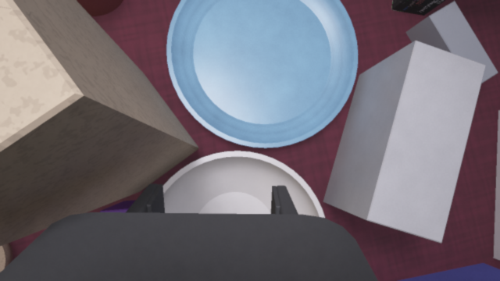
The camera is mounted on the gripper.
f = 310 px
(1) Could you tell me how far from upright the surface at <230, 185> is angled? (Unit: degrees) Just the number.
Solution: 63
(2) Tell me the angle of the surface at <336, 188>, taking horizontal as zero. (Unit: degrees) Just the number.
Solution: 90
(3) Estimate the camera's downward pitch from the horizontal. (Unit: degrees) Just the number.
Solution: 84
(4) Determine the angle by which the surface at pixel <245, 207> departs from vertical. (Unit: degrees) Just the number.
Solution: 90
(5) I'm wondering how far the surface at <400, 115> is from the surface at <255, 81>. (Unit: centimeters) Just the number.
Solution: 14
